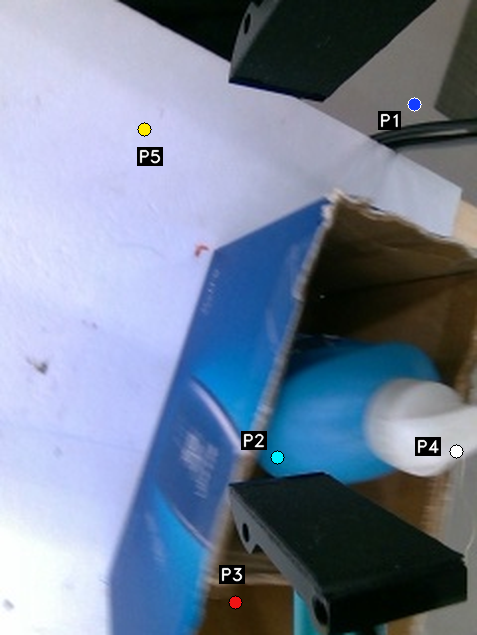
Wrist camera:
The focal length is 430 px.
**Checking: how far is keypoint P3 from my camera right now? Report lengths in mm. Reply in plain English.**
It's 308mm away.

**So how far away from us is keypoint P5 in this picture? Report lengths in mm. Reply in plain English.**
It's roughly 308mm from the lens.

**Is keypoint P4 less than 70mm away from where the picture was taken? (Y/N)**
N.

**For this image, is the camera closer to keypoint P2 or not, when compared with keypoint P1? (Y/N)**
Y.

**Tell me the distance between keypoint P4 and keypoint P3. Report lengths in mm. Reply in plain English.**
About 247mm, straight-line.

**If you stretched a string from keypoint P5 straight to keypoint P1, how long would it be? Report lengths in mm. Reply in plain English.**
Somewhere around 1158mm.

